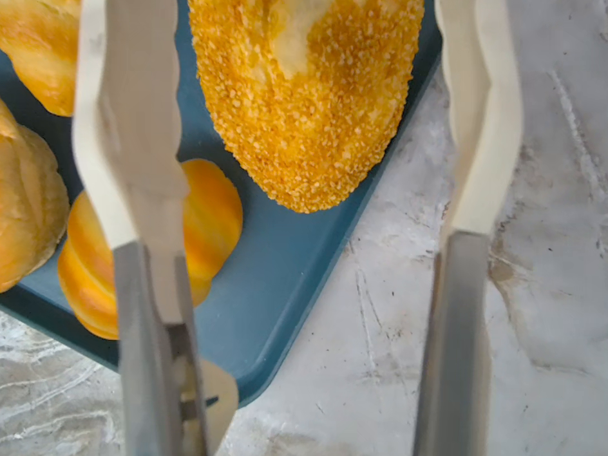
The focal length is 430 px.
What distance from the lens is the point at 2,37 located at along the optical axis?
0.553 ft

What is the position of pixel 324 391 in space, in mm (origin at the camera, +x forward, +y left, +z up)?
(238, -12, -82)

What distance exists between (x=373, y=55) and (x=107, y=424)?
223 mm

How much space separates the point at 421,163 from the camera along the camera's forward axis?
222 millimetres

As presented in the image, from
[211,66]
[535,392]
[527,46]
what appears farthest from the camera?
[535,392]

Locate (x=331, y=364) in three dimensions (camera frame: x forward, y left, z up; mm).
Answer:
(236, -15, -68)

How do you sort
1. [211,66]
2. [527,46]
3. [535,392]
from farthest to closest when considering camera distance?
[535,392] → [527,46] → [211,66]

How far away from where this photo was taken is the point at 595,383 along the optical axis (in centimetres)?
23.7

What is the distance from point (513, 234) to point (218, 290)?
157 millimetres

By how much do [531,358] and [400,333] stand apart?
7.2 cm

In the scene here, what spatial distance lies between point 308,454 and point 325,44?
19.8 centimetres

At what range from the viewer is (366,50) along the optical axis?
0.162 m

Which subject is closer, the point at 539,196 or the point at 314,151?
the point at 314,151

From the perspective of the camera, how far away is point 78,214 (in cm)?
17.9

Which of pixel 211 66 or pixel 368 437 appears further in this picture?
pixel 368 437

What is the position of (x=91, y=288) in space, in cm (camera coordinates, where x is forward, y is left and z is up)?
(17.9, 8.7, -2.3)

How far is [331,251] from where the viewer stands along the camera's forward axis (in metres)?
0.217

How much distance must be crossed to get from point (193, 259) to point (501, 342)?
16.7cm

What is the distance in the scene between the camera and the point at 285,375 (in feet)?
0.778

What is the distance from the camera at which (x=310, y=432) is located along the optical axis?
24.1 centimetres

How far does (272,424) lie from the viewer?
24.1 centimetres

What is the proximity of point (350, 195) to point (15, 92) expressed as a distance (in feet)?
0.571

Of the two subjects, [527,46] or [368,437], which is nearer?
[527,46]
